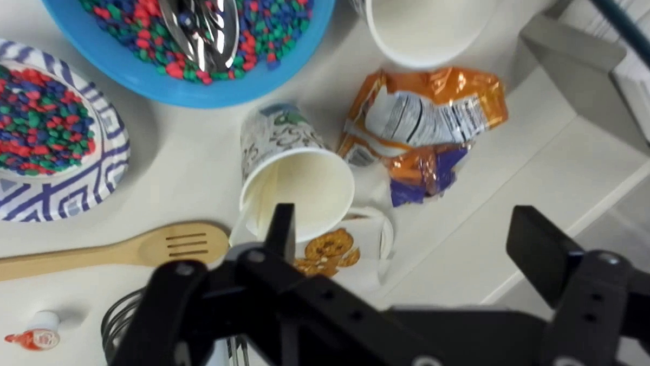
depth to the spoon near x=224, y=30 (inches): 10.8
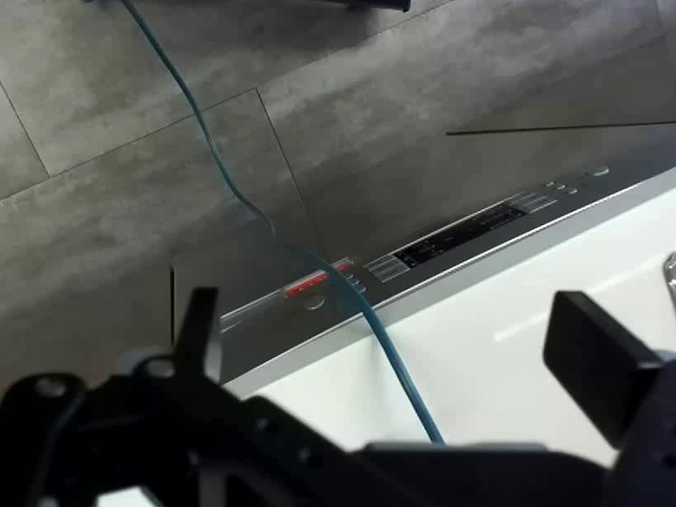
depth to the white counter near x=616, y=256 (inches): 21.6
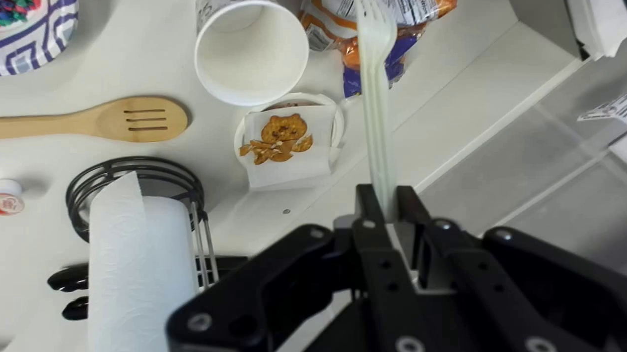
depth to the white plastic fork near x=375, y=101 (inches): 6.9
